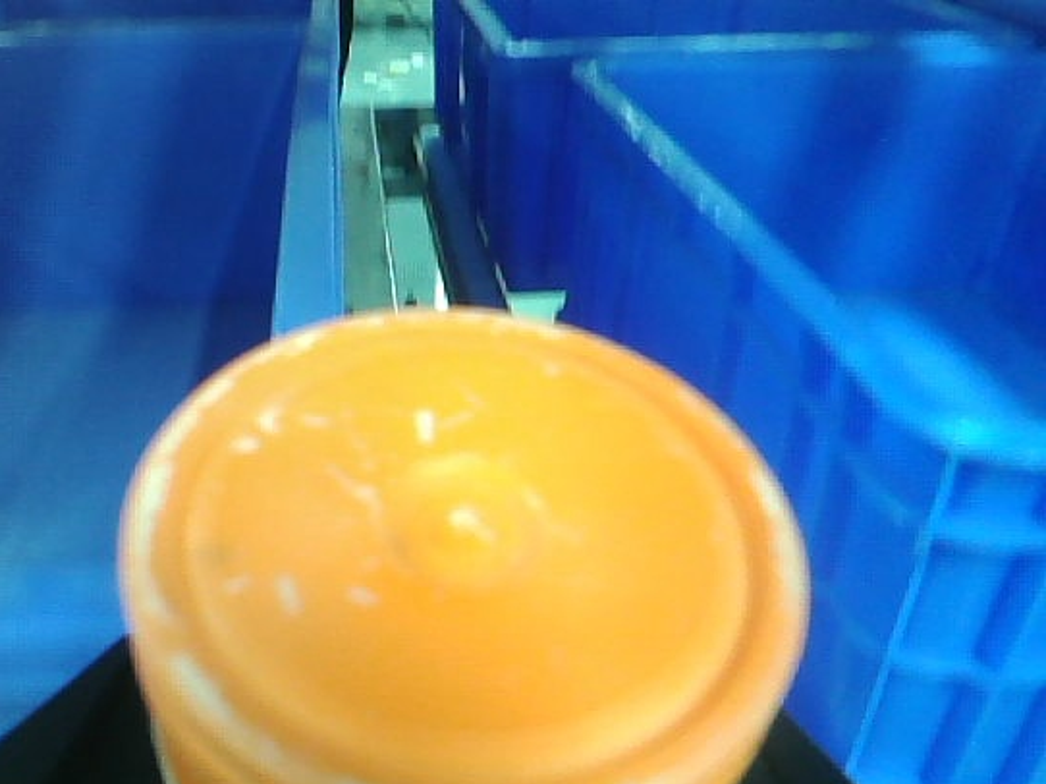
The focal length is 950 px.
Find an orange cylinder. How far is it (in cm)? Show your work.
Pixel: (464, 578)
Opposite edges: (130, 618), (803, 618)
Size in the image = 803 − 130 = 673 px
Actual size ≈ 5.2 cm
Depth = focal length × actual size / size in the image = 950 × 5.2 / 673 = 7.3 cm
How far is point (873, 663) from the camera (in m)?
0.27
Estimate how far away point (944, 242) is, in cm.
63.1
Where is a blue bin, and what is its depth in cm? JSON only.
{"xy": [811, 226], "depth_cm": 62.1}
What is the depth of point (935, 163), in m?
0.60
